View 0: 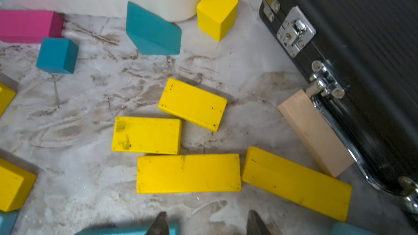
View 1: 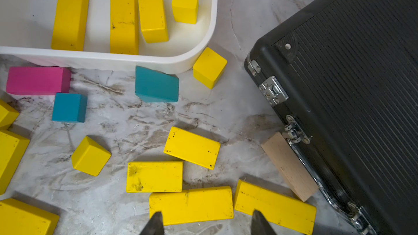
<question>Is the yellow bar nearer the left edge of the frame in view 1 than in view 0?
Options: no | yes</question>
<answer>yes</answer>
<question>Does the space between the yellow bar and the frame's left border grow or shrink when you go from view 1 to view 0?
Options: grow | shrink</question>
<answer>grow</answer>
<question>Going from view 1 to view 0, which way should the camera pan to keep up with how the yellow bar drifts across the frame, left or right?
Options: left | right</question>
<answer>right</answer>
